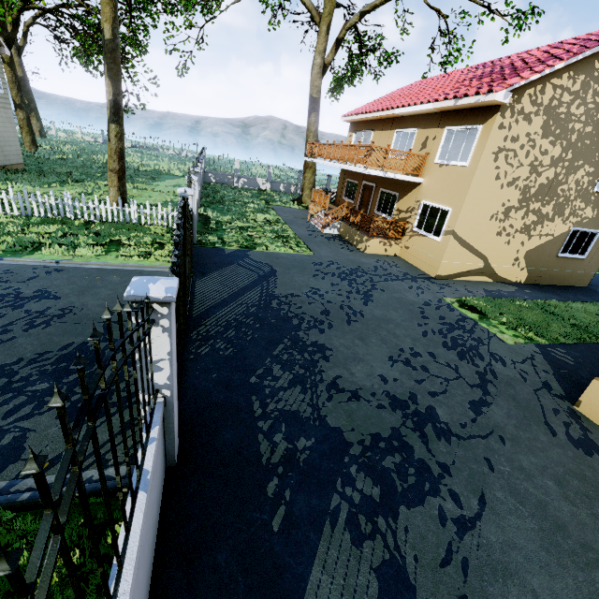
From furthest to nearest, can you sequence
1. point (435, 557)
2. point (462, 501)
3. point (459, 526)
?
point (462, 501), point (459, 526), point (435, 557)

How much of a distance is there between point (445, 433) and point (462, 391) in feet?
4.91

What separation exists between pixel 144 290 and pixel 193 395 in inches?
112

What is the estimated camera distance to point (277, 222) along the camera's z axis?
1842 centimetres

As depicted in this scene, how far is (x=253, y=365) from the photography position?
598 centimetres

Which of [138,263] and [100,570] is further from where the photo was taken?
[138,263]

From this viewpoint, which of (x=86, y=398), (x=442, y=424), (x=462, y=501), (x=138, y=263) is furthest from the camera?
(x=138, y=263)

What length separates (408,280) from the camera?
12297 millimetres

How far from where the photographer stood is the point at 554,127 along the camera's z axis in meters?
11.2

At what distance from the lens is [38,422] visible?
13.5 ft

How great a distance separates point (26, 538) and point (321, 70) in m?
27.1

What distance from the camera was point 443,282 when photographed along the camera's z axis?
12805mm

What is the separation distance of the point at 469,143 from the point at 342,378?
434 inches

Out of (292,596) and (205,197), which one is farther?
(205,197)

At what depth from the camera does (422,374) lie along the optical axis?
6590 mm

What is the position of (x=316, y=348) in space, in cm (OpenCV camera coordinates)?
(40, 112, 685)

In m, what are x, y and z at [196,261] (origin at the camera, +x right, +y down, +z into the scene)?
(-3.61, -1.32, 10.46)

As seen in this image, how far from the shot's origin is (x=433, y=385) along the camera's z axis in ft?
20.7

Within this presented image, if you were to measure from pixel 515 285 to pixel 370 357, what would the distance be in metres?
11.3

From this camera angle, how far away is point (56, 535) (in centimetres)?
107

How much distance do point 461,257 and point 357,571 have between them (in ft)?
41.3

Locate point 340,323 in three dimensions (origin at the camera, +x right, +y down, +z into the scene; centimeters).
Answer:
(110, 65, 810)
